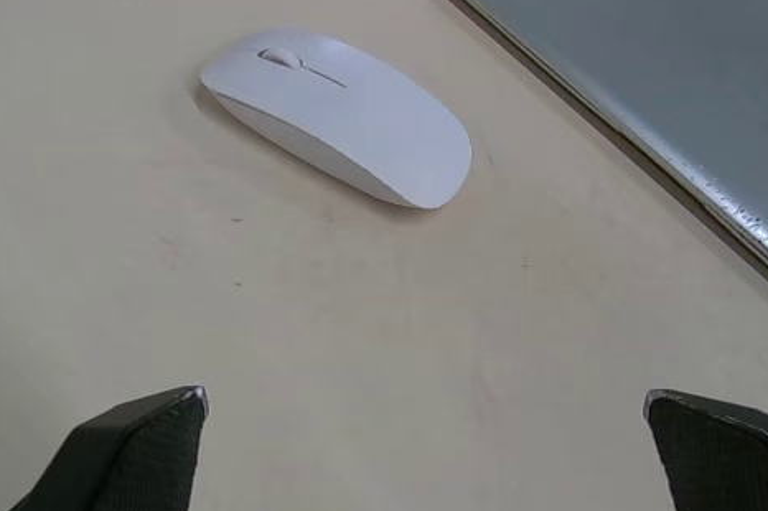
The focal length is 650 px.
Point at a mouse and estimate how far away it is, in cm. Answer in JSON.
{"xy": [338, 109], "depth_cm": 25.3}
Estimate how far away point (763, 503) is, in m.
0.072
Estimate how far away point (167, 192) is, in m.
0.230
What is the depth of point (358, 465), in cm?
18.6
